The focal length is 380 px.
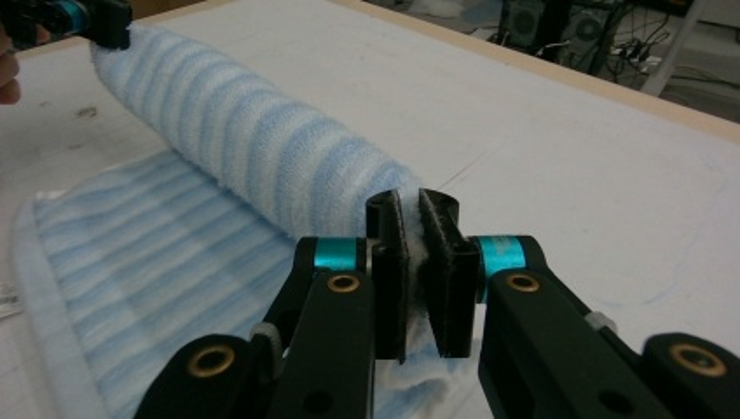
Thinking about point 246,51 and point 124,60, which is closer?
point 124,60

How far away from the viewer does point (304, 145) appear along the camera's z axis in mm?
168

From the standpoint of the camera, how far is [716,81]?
162.7 centimetres

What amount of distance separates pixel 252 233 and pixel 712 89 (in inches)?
82.38

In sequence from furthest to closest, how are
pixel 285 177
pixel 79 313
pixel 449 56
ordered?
pixel 449 56
pixel 79 313
pixel 285 177

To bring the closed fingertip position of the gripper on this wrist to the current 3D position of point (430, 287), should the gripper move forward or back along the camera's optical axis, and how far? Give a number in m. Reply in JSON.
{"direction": "back", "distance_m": 0.024}

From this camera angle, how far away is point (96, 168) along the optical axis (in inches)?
11.14

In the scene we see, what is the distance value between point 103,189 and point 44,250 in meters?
0.055

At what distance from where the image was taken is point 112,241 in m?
0.232

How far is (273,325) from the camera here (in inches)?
2.53

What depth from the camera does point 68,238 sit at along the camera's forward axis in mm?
235

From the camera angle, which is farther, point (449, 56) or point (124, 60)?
point (449, 56)

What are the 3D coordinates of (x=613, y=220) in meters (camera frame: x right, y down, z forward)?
(0.150, 0.007, 0.232)

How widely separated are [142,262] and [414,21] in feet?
1.336

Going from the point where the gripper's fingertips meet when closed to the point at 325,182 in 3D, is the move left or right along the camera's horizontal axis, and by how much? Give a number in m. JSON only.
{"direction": "left", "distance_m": 0.027}

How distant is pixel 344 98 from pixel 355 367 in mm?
319

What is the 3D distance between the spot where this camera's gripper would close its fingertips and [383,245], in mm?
30

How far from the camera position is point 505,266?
79mm

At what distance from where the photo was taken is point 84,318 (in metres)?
0.196

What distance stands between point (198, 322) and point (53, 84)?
0.350 metres

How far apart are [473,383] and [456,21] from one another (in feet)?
6.981

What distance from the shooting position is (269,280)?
209 millimetres

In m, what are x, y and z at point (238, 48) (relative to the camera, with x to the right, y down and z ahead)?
(-0.149, -0.182, 0.428)

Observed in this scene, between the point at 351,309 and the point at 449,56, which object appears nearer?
the point at 351,309

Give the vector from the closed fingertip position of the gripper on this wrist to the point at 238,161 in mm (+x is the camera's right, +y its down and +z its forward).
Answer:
(-75, -30, 78)

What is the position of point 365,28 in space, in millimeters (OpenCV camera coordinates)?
(-5, -218, 458)

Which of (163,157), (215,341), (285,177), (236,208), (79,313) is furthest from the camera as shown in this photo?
(163,157)
